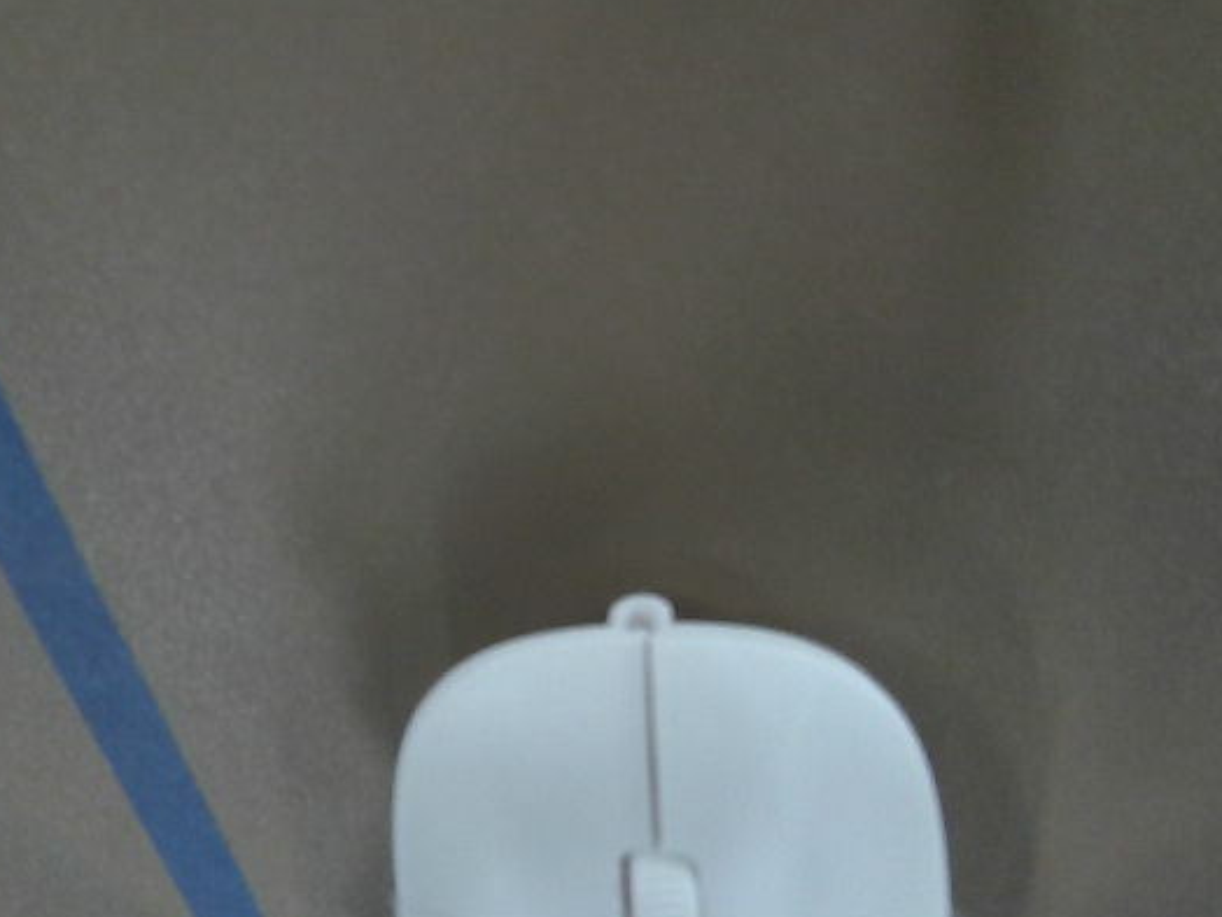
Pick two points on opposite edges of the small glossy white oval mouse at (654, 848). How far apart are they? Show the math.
True span ≈ 6.1 cm
Endpoints: (395, 848), (945, 848)
Span in the image = 945 - 395 = 550 px
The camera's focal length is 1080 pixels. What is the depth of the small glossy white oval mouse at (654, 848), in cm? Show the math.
Depth = focal length · true span / span in the image = 1080 · 6.1 / 550 = 12.0 cm
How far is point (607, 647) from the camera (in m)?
0.113
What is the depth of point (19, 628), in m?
0.134
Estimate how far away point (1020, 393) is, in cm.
10.7
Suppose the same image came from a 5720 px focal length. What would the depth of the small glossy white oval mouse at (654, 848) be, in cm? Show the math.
Depth = focal length · true span / span in the image = 5720 · 6.1 / 550 = 63.4 cm
